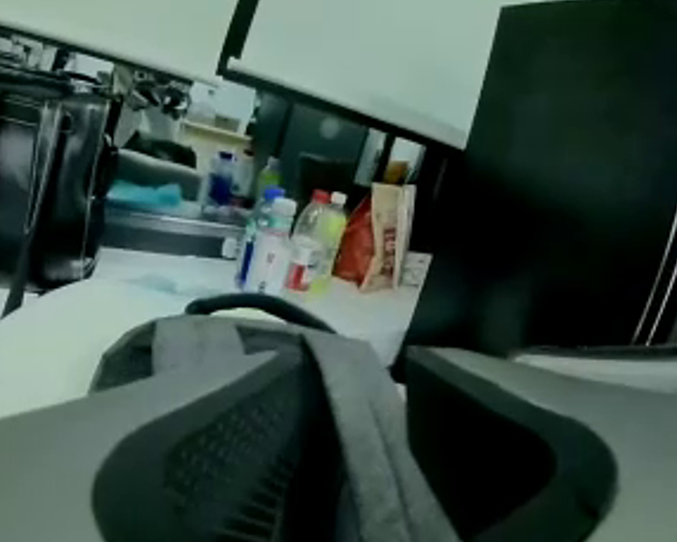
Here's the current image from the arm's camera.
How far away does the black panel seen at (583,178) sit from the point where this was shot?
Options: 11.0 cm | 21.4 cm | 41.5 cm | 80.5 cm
41.5 cm
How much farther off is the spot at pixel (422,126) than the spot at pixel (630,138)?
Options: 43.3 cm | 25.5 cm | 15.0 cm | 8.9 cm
43.3 cm
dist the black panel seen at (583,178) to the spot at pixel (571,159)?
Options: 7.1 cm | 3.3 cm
3.3 cm
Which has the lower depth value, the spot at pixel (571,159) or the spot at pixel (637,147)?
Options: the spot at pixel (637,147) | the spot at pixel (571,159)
the spot at pixel (637,147)
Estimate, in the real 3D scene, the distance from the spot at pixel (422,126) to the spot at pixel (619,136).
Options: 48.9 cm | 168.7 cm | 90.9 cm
48.9 cm
